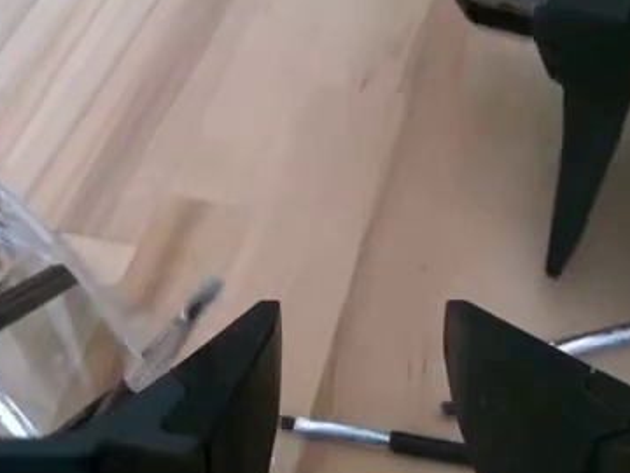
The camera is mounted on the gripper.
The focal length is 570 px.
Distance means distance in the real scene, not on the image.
Measured point to point, the point at (350, 368) and the point at (251, 170) are 0.100 metres apart.
The distance of the point at (97, 372) from the point at (532, 331) is about 0.157 metres.
The camera is separated from the point at (532, 331) by 0.184 metres.
Measured in 3D, the distance from the point at (294, 21) to the point at (370, 176) is 0.113 metres.
Given the point at (310, 25) and the point at (350, 368), the farther one from the lens is the point at (310, 25).
Out of the point at (97, 372) and the point at (251, 170), the one further from the camera is the point at (251, 170).
